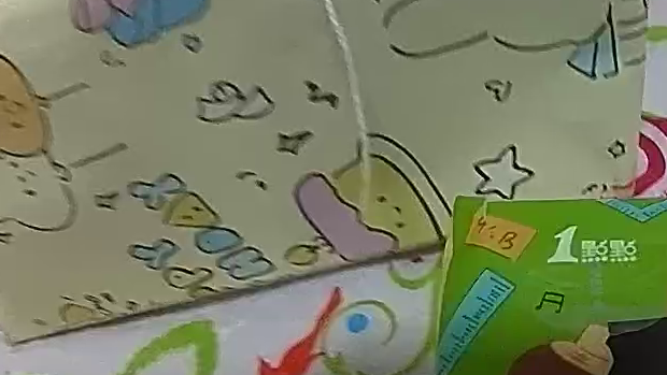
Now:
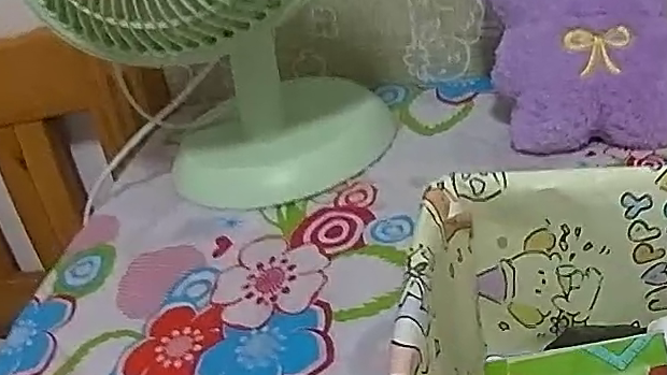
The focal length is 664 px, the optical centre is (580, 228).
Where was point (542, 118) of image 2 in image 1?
out of view
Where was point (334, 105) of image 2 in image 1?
out of view
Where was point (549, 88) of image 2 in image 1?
out of view
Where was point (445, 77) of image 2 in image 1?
out of view
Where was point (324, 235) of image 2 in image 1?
hidden
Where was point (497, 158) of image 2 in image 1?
out of view
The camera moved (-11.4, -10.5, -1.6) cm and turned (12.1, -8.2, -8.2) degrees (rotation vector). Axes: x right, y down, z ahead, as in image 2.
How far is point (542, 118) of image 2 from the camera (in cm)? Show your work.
In image 1: out of view, so can't triangulate
Depth by eye ≈ 43.5 cm
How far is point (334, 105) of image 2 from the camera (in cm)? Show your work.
In image 1: out of view, so can't triangulate
Depth by eye ≈ 46.2 cm
